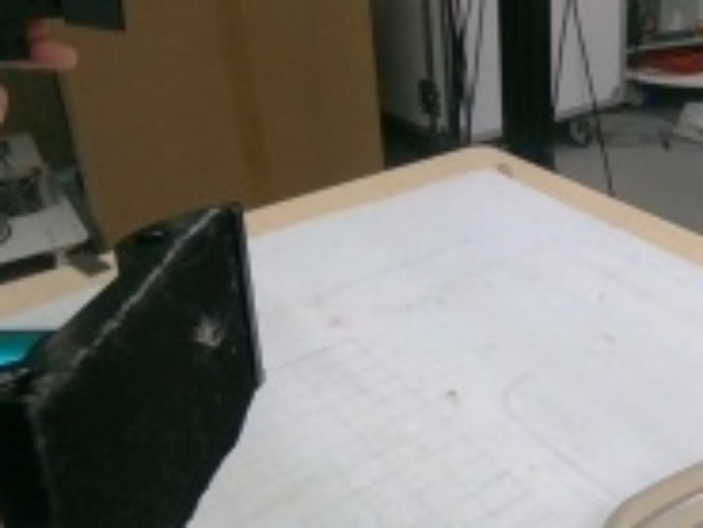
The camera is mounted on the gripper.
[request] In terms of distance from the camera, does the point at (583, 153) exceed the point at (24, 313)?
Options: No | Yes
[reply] Yes
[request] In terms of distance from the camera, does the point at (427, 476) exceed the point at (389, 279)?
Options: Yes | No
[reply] No
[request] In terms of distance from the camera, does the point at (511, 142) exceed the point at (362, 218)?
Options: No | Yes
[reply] Yes
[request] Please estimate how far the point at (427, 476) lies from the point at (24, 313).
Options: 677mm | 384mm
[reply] 384mm
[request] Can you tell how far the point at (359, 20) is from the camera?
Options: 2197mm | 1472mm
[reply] 2197mm
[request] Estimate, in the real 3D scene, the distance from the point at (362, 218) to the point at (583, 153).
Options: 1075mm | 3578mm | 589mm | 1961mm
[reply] 1961mm
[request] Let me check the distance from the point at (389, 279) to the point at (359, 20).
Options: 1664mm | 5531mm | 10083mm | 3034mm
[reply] 1664mm
